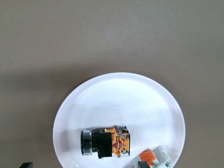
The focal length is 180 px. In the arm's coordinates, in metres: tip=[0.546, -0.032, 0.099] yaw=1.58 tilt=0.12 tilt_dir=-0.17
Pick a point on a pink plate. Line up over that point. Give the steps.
Pink plate: pixel (119, 104)
Where the gripper would land: (90, 125)
Gap right in the image ≈ 0.042 m
Gap up in the image ≈ 0.031 m
Image right, in the arm's axes = (cos(yaw), sin(yaw)) = (cos(1.58), sin(1.58)) = (-0.009, 1.000)
Image up, in the arm's axes = (-sin(yaw), cos(yaw)) = (-1.000, -0.009)
Move = gap right × image right + gap up × image up = 0.042 × (-0.009, 1.000) + 0.031 × (-1.000, -0.009) = (-0.031, 0.042) m
Target = tip + move = (0.546, -0.032) + (-0.031, 0.042) = (0.515, 0.010) m
Length of the move = √((-0.031)² + 0.042²) = 0.052 m
Lined up to begin with (within 0.02 m)? 0.052 ≥ 0.02, so no
